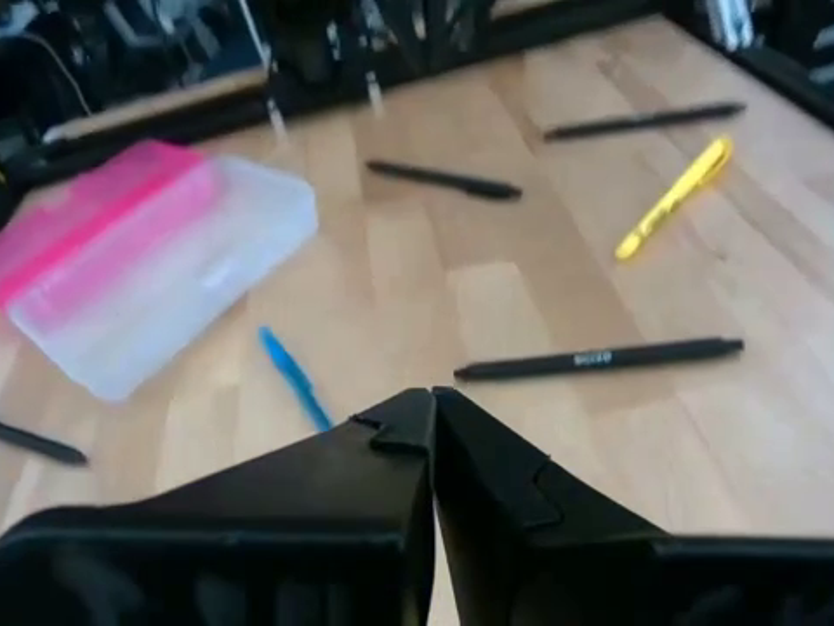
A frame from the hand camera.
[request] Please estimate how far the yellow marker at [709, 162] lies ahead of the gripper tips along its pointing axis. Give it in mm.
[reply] About 294 mm, forward only.
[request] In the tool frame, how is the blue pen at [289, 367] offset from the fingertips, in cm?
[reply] Measured from the fingertips in the gripper frame, the blue pen at [289, 367] lies 5.5 cm to the left, 9.1 cm down and 21.8 cm forward.
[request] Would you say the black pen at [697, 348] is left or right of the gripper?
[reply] From what I can see, right.
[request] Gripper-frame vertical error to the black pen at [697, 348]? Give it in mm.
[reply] The TCP, moving up or down in the gripper's own frame to center on the black pen at [697, 348], needs to go 57 mm down.
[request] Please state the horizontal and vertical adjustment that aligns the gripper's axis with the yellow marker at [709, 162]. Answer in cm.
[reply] It's 22.3 cm to the right and 2.6 cm up.
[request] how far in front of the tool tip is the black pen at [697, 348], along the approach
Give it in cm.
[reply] The black pen at [697, 348] is 16.8 cm ahead.
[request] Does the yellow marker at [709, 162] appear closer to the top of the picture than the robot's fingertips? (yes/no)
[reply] Yes.
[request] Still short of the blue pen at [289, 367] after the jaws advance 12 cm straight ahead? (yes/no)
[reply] yes
